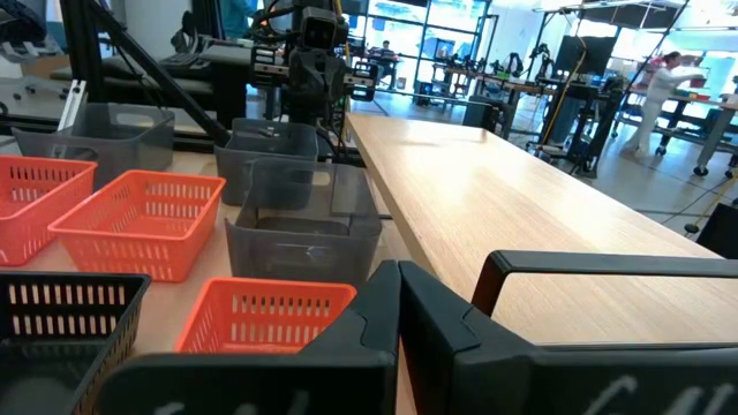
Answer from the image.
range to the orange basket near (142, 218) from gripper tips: 44.7 centimeters
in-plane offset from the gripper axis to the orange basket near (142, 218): left: 28.4 centimeters, down: 11.4 centimeters
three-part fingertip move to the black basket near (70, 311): left: 22.9 centimeters, down: 11.2 centimeters, forward: 13.4 centimeters
